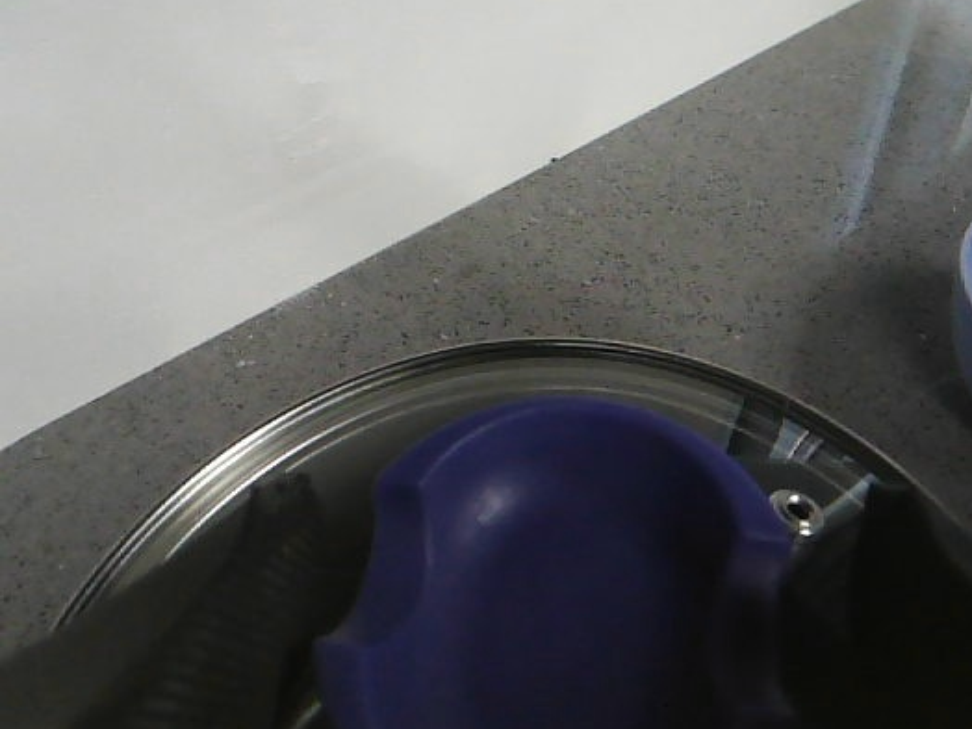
(1) From fingertips to the lid knob, what's the distance? [centimeters]
Solution: About 0.7 cm
